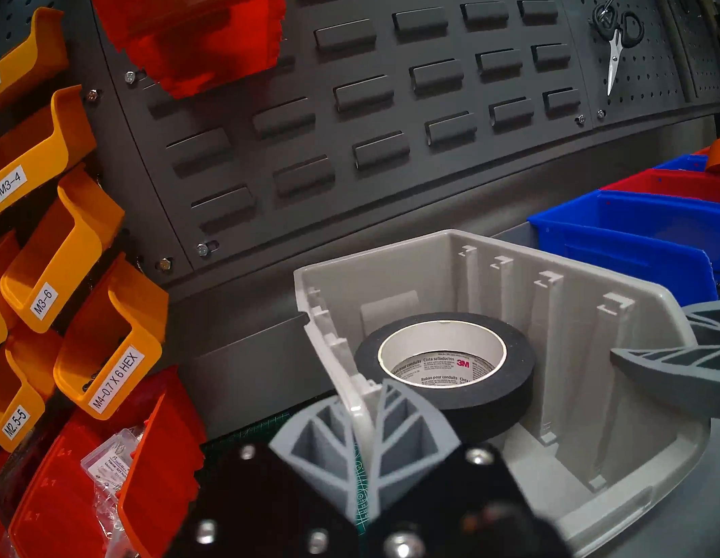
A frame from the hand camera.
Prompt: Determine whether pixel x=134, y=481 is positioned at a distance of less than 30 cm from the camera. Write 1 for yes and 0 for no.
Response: 1

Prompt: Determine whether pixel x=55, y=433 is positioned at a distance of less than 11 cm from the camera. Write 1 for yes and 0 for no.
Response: 0

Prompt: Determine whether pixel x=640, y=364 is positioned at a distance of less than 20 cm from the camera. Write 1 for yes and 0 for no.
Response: 1

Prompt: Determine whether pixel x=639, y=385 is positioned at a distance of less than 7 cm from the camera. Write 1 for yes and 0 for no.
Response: 0

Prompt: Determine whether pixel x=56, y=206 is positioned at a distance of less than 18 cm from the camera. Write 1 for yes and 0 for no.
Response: 0

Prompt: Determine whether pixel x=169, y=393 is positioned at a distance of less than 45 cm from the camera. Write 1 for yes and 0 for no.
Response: 1

